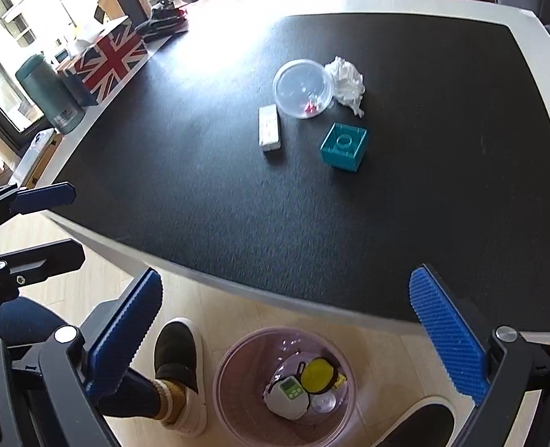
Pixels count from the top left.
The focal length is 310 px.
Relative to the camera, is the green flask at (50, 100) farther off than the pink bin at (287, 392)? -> no
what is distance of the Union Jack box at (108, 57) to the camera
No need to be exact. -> About 45 centimeters from the camera.
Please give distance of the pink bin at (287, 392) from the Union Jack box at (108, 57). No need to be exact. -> 72 centimeters
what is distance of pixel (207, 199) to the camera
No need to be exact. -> 29 centimeters.
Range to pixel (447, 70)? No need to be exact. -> 29 centimeters, roughly.
